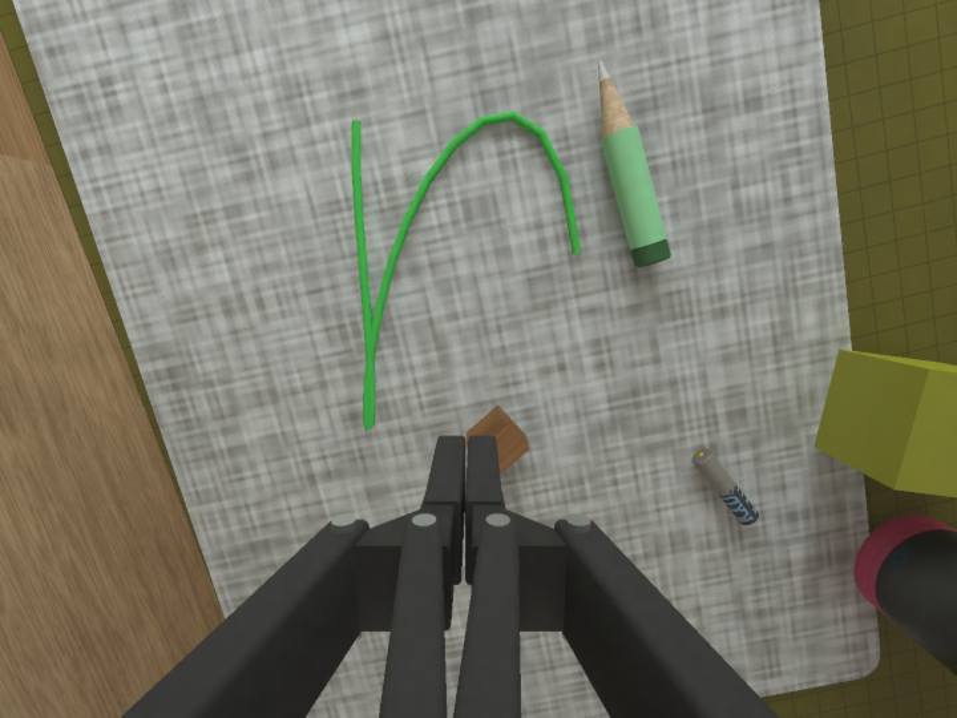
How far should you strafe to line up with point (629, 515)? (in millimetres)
84 millimetres to the right to line up with point (629, 515).
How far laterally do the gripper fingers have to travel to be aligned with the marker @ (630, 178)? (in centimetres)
That's 7 centimetres to the right.
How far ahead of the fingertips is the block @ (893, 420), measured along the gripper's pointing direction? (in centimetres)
7 centimetres forward.
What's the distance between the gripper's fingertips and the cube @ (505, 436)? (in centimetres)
approx 9 centimetres
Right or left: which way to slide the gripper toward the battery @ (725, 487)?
Pretty sure it's right.
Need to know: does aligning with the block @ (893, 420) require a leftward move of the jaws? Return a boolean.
False
